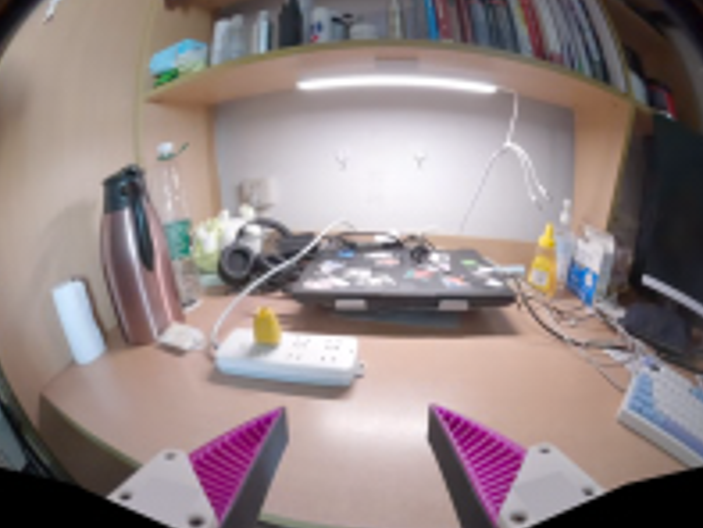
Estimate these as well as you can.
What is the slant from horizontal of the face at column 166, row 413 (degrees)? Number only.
0
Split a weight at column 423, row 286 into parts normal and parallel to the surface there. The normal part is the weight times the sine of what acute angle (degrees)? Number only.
88
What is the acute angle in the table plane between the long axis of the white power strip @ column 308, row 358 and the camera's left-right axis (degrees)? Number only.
8
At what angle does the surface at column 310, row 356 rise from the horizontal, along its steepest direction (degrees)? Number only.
2
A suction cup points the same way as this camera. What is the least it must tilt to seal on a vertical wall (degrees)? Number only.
19
